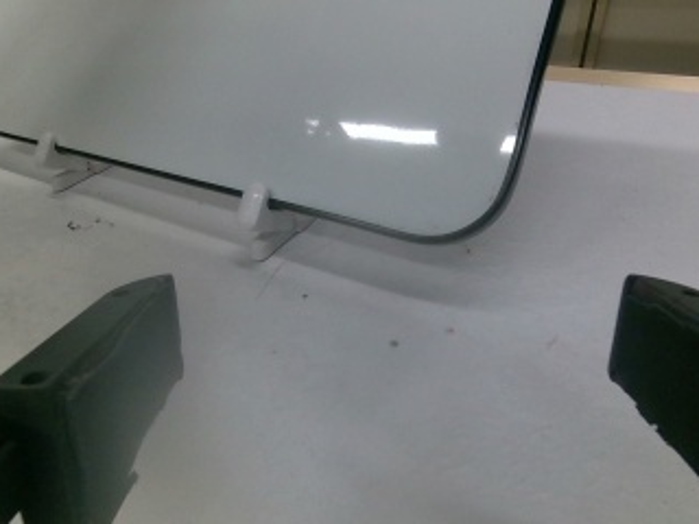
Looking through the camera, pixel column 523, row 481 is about 0.13 meters away.
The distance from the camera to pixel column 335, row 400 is 0.16 meters.
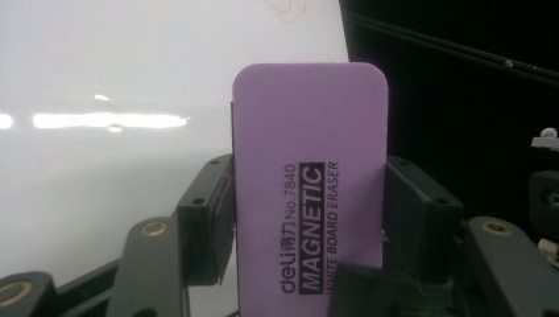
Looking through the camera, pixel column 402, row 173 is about 0.08 meters away.
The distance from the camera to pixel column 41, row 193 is 0.11 meters.
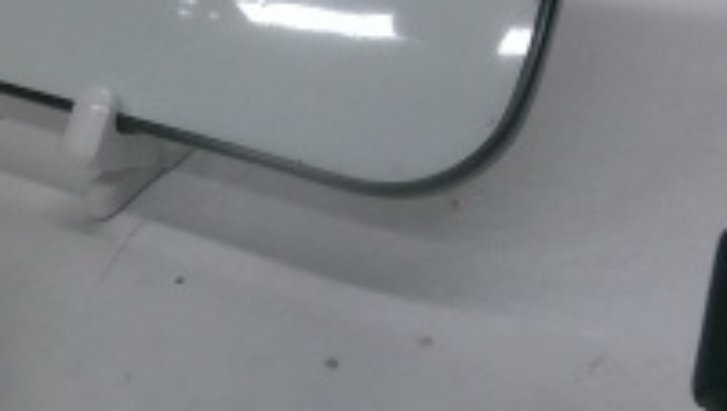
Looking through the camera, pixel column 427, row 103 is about 0.18 meters away.
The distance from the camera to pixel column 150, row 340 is 0.18 meters.
